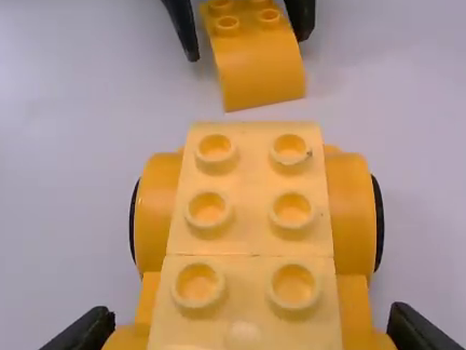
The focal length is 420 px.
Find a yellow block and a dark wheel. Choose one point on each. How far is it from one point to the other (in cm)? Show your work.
Yellow block: at (258, 58), depth ≈ 15.7 cm
Dark wheel: at (374, 185), depth ≈ 10.4 cm
Difference in the image plane ≈ 5.3 cm
Depth difference = 15.7 - 10.4 = 5.3 cm
Distance = sqrt(difference in the image plane^2 + depth difference^2) = sqrt(5.3^2 + 5.3^2) = 7.5 cm
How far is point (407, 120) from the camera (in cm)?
15.5
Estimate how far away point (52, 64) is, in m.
0.190
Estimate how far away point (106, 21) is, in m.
0.212
